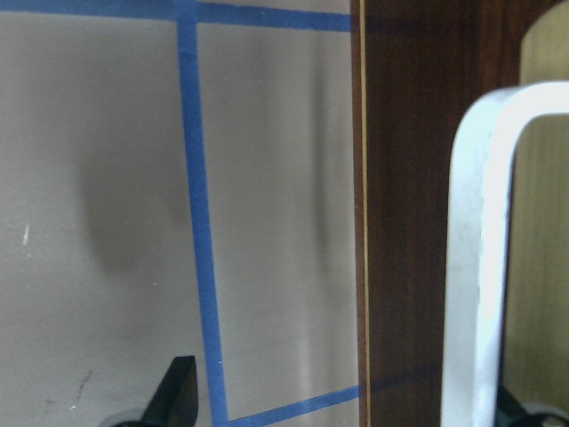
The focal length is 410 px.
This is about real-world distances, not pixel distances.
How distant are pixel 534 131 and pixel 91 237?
0.198 metres

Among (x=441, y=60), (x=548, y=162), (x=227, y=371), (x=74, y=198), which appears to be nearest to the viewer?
(x=548, y=162)

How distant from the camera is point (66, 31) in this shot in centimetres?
19.1

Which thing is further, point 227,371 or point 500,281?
point 227,371

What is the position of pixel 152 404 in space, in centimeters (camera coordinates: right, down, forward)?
(-3.7, 5.2, 11.4)

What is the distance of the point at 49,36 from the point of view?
0.189 meters

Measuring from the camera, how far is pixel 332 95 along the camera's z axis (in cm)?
24.5

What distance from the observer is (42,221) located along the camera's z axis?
7.87 inches

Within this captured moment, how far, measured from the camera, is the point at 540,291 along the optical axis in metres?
0.128

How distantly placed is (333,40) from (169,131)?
109 millimetres

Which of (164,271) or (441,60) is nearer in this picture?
(441,60)

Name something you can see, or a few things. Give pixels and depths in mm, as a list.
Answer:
- white handle (480,268): 127 mm

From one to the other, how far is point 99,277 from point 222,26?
14.6 cm

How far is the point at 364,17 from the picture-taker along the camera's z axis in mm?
228

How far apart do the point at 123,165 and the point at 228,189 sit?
0.056m

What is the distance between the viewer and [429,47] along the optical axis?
188 mm

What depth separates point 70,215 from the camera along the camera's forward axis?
0.670 ft

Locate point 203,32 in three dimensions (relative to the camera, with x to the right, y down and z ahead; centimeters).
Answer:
(-4.3, -9.5, 21.3)
